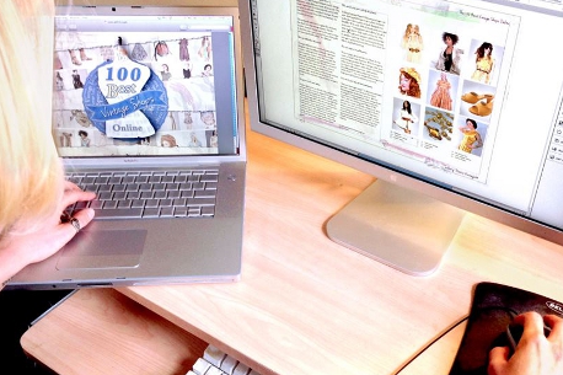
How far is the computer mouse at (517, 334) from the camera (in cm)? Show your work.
Endpoints: (509, 349), (550, 328)
Real size ≈ 5.1 cm
Size in pixels = √((550 - 509)² + (349 - 328)²) = 46 px
Focal length ≈ 620 px
Distance = focal length · real size / size in pixels = 620 · 5.1 / 46 = 68.7 cm
